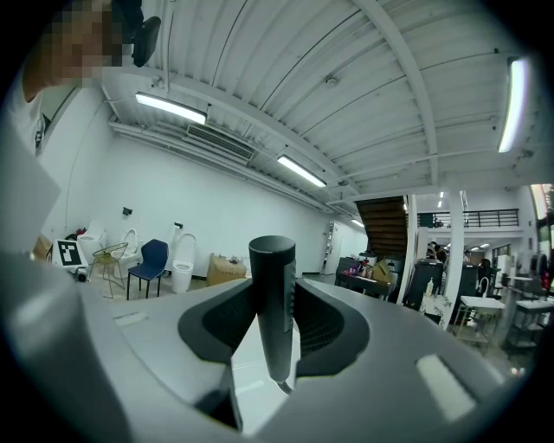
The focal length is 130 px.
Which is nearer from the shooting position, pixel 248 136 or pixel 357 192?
pixel 248 136

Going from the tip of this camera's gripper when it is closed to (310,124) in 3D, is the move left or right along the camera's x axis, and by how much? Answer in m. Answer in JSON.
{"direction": "right", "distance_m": 0.489}

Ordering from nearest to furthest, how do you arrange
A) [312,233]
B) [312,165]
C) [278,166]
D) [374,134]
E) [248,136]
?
[374,134] → [248,136] → [312,165] → [278,166] → [312,233]

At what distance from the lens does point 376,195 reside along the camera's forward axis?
2.61 m

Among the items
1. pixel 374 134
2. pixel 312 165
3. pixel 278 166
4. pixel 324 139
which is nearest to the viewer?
pixel 374 134

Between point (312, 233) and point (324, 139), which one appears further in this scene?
point (312, 233)

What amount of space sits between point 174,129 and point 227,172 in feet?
4.76

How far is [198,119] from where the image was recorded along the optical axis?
139.9cm

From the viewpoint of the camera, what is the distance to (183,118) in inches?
67.31

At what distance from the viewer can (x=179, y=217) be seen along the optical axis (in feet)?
7.84

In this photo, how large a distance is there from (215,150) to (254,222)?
1861mm

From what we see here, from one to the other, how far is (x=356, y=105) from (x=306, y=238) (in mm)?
3708

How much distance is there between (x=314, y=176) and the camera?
238.7 centimetres

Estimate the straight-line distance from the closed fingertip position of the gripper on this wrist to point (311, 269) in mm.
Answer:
4738

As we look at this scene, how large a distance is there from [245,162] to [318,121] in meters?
1.62

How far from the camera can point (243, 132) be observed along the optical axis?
203.1 centimetres

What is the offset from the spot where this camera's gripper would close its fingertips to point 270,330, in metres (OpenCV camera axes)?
(0.002, 0.041, -0.019)

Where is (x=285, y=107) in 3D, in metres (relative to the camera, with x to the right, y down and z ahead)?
(0.116, -1.428, 1.402)

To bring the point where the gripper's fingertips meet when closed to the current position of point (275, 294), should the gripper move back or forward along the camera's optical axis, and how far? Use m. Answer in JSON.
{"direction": "back", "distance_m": 0.024}

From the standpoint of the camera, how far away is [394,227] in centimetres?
304.1

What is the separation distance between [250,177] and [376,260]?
13.522 ft

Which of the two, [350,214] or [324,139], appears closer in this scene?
[324,139]

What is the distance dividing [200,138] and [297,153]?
1818mm

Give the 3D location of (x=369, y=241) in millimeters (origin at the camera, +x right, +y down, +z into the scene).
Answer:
(3291, 865, 4027)

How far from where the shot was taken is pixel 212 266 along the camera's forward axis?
2216 mm

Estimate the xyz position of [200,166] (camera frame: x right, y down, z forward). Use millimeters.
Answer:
(-1719, -1156, 2611)

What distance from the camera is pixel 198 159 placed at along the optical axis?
98.80 inches
